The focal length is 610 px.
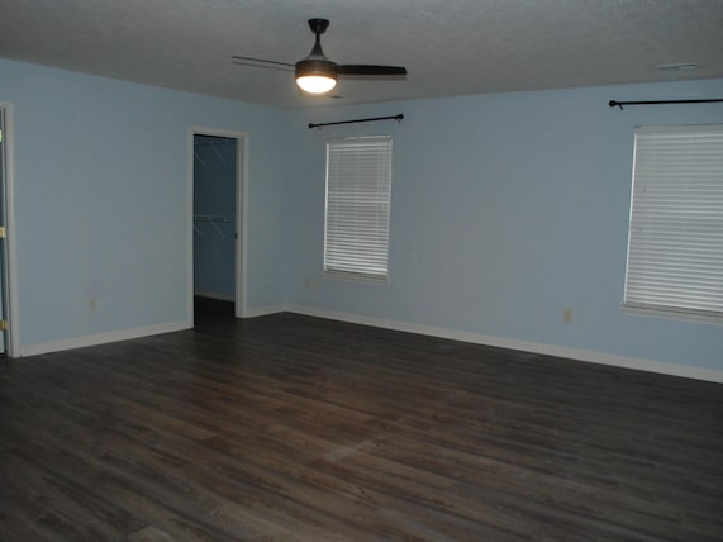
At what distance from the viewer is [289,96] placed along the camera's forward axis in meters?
6.40

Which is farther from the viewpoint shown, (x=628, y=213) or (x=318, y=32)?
(x=628, y=213)

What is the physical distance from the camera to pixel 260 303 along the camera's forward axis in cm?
738

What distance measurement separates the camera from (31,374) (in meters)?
4.69

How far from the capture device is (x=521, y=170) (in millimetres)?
5823

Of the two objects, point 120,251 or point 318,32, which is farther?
point 120,251

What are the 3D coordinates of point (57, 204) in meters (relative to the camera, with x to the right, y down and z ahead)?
(-2.66, -0.58, 5.30)

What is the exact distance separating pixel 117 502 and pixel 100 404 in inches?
56.7

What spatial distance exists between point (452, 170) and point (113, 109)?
3.33m

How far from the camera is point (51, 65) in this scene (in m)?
5.07

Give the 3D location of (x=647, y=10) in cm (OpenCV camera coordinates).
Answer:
(155, -141, 331)

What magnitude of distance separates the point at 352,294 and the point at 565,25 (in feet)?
13.4

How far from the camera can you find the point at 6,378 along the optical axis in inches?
180

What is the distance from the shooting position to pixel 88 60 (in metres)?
4.85

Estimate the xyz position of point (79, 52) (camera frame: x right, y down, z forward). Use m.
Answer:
(-2.14, -1.66, 4.59)

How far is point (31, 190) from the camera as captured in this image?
5.10 metres

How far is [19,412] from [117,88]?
316 cm

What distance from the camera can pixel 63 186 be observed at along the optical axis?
17.5 feet

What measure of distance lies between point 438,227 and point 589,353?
1923 mm

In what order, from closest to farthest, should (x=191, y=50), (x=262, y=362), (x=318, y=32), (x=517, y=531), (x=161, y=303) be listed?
1. (x=517, y=531)
2. (x=318, y=32)
3. (x=191, y=50)
4. (x=262, y=362)
5. (x=161, y=303)

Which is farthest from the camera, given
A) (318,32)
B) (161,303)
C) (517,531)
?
(161,303)

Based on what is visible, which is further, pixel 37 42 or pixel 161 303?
pixel 161 303

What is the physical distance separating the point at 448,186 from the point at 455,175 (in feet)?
0.44
